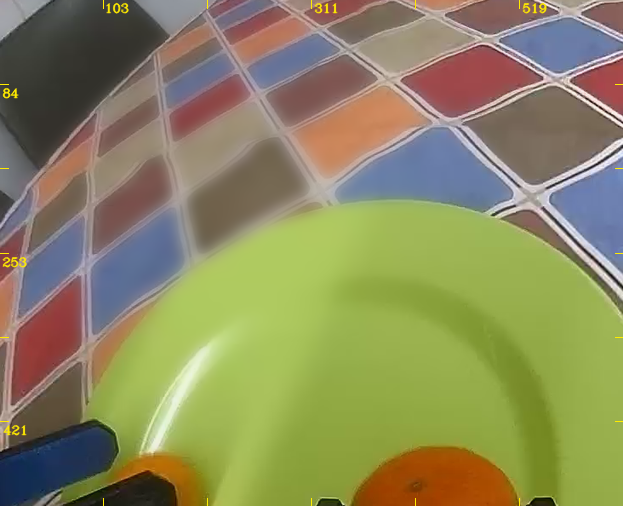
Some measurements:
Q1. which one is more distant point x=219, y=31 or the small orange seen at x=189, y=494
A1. Point x=219, y=31

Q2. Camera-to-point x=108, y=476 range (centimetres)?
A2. 17.6 centimetres

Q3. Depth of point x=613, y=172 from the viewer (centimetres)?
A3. 20.8 centimetres

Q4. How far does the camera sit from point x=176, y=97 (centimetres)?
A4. 46.3 centimetres

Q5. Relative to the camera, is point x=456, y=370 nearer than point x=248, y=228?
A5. Yes

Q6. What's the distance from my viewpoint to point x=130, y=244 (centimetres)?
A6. 31.7 centimetres

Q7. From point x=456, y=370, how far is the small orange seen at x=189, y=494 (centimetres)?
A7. 10.1 centimetres

